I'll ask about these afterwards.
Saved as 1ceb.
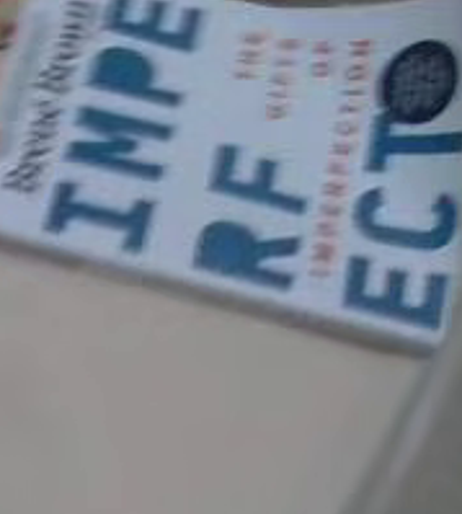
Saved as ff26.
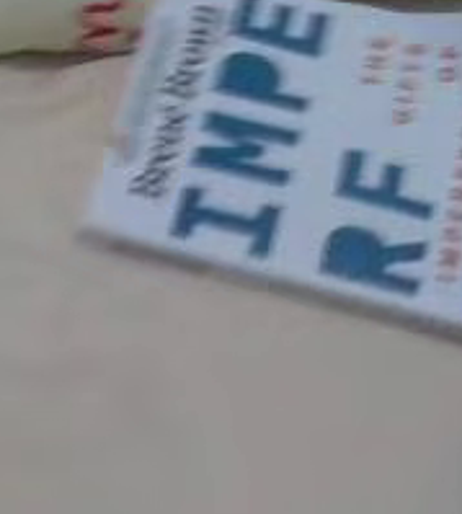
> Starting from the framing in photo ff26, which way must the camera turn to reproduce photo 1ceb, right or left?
right
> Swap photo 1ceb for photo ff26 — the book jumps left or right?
right
